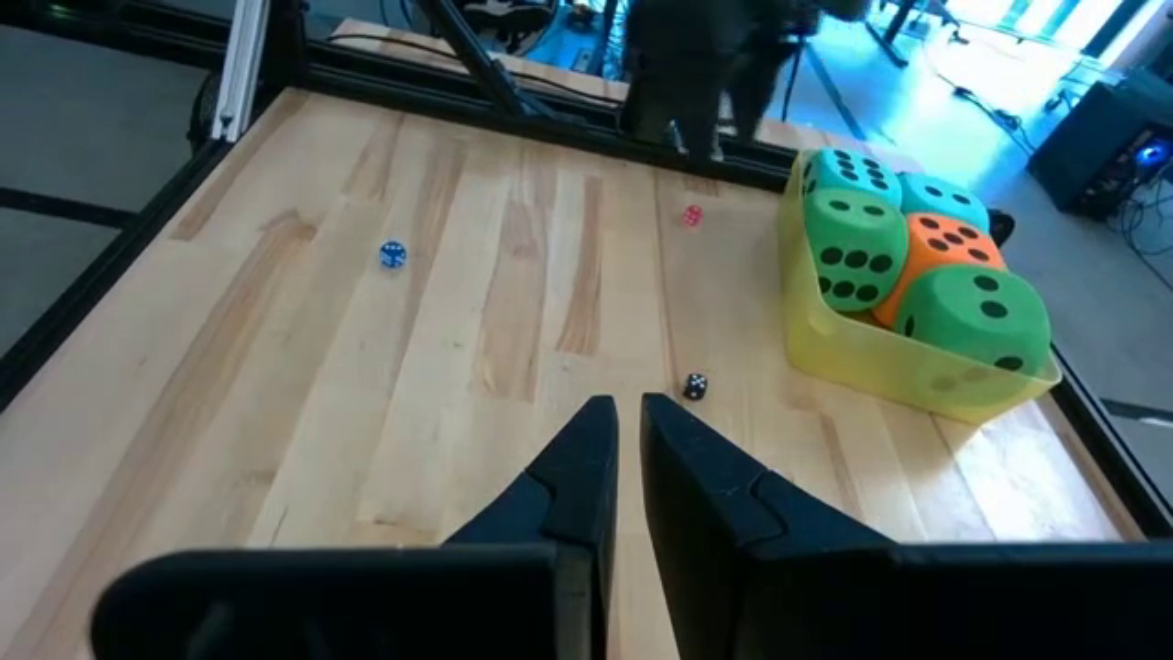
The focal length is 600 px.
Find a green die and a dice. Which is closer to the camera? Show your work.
Green die: at (856, 230), depth ≈ 46.7 cm
Dice: at (930, 195), depth ≈ 53.3 cm
Comparison: 46.7 < 53.3
Closer to the camera: green die
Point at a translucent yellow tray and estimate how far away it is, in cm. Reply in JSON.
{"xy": [840, 349], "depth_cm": 45.0}
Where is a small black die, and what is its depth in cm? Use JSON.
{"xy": [693, 384], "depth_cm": 41.7}
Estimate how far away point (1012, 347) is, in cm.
42.2
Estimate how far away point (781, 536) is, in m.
0.061
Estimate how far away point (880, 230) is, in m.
0.468
